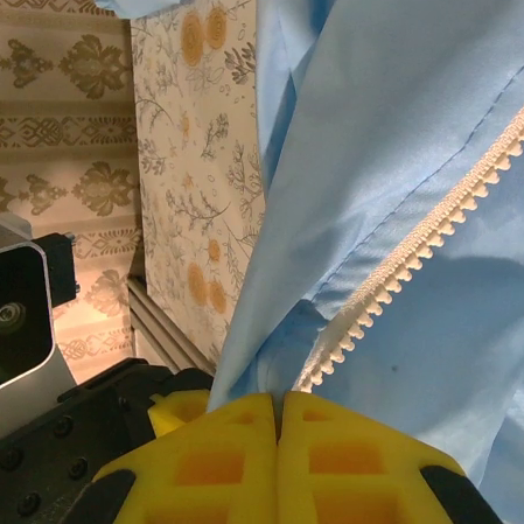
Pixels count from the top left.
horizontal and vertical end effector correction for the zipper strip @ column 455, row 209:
4.1 cm to the right, 3.5 cm up.
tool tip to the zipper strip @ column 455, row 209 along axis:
2.8 cm.
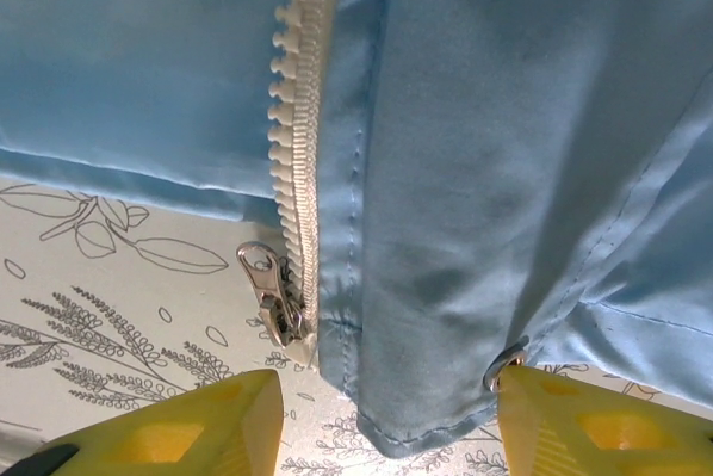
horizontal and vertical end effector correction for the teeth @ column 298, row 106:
1.4 cm to the left, 5.6 cm up.
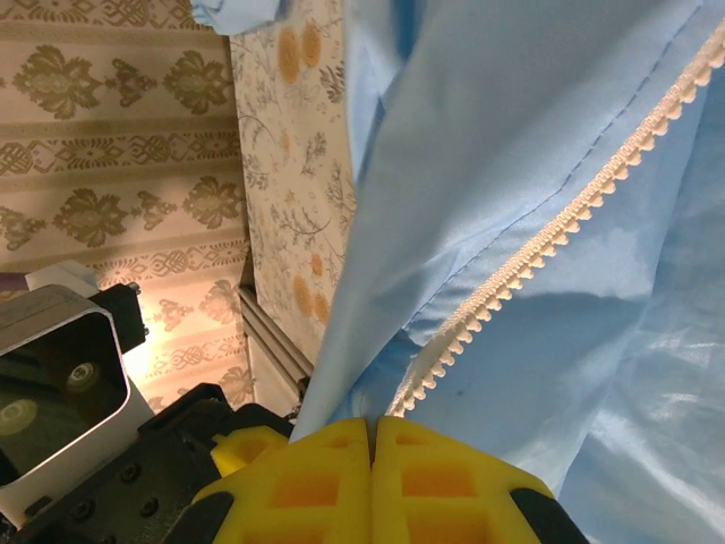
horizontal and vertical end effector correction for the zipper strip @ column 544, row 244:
4.2 cm to the right, 3.3 cm up.
